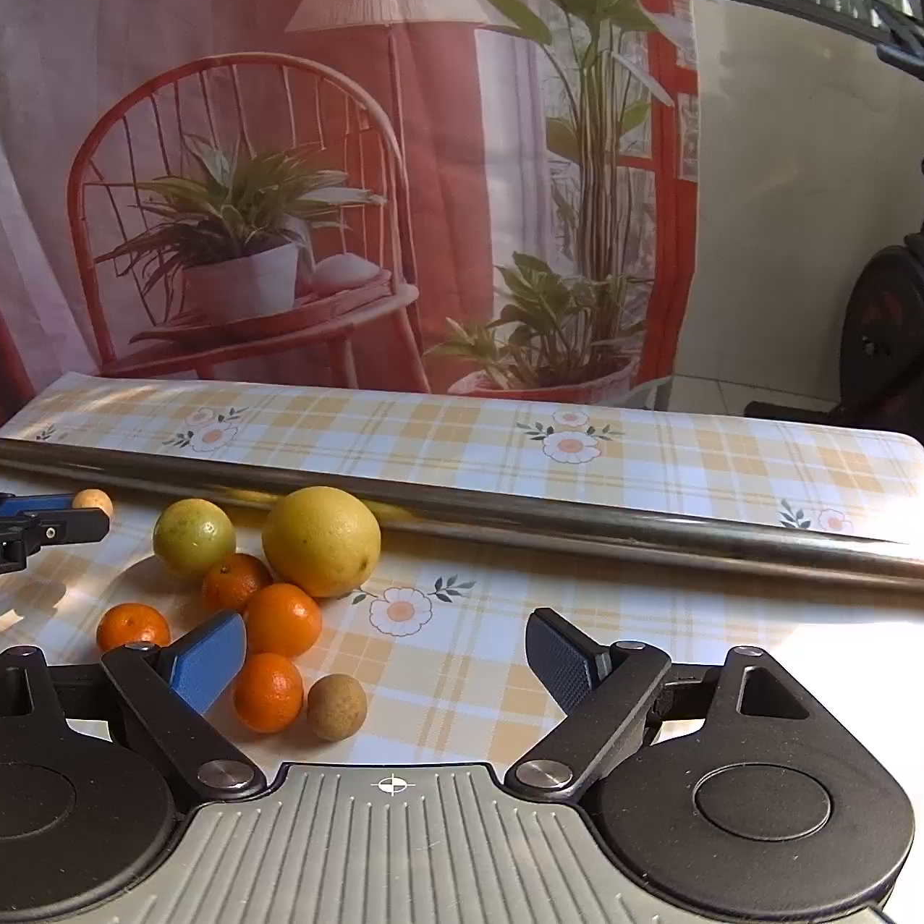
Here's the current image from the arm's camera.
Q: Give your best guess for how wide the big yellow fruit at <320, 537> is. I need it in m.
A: 0.058 metres.
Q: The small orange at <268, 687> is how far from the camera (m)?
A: 0.210 metres.
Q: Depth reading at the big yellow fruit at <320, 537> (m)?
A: 0.249 metres.
